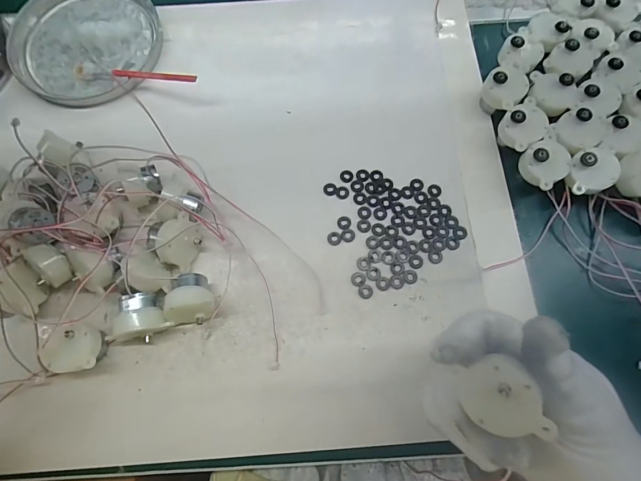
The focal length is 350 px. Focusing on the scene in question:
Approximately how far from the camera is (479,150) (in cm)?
28.9

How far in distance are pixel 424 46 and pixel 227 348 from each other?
304 millimetres

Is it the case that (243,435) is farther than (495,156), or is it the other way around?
(495,156)

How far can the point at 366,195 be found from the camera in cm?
27.7

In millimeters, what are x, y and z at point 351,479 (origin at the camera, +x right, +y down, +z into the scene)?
(24, 184, 270)

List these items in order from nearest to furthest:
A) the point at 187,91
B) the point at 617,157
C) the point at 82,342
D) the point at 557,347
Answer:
1. the point at 557,347
2. the point at 82,342
3. the point at 617,157
4. the point at 187,91

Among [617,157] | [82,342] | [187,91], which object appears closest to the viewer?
[82,342]

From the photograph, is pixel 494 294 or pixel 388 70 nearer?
pixel 494 294

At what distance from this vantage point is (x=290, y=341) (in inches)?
9.77

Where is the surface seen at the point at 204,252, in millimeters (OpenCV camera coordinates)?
(-89, 9, 267)

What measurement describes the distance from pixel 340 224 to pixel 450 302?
0.099 metres

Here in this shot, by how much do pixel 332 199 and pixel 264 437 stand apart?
176 mm

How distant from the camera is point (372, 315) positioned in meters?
0.252

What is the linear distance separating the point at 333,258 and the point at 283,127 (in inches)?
4.74

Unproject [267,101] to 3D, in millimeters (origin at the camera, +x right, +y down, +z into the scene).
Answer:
(-46, -120, 302)

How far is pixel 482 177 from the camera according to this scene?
0.919ft

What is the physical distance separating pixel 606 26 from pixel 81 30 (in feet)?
1.450

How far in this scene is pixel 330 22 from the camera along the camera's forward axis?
322 mm

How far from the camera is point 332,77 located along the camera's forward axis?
0.304 metres

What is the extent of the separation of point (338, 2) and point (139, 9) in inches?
7.32

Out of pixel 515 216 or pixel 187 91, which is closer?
pixel 515 216

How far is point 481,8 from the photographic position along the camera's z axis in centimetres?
32.3

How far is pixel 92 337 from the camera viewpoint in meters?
0.231
